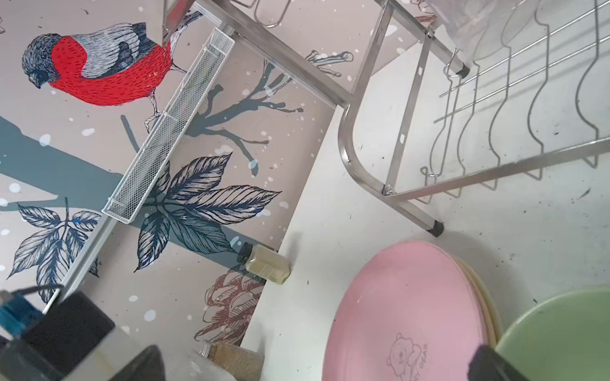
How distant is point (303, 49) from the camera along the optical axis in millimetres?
836

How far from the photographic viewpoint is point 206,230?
0.774 m

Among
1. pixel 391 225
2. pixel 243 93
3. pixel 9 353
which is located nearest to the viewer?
pixel 9 353

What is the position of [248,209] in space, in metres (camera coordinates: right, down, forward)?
(-0.146, 0.045, 0.818)

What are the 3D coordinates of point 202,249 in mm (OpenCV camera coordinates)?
(-248, 134, 767)

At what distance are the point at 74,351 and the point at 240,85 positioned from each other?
0.782 m

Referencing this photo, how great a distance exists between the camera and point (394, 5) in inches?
14.86

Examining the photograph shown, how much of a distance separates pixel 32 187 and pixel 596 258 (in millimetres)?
879

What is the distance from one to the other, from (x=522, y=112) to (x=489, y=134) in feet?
0.123

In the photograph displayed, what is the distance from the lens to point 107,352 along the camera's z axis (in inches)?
5.65

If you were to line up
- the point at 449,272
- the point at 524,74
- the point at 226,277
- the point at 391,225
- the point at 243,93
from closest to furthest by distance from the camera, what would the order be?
the point at 449,272 → the point at 524,74 → the point at 391,225 → the point at 226,277 → the point at 243,93

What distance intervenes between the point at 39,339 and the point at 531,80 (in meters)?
0.432

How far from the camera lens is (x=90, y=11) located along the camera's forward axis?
0.716 m

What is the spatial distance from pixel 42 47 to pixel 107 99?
15.1cm

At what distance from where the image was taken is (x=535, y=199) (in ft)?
0.859

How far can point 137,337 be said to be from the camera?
2.300 ft

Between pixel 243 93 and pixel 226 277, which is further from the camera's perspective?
pixel 243 93

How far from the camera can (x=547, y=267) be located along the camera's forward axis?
0.231 metres

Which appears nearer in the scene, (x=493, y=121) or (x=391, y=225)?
(x=493, y=121)

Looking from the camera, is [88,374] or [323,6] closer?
[88,374]

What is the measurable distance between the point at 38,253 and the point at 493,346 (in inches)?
31.32

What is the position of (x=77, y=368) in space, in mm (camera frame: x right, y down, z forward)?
(-94, 69, 133)

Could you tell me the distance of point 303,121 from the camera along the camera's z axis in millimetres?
903
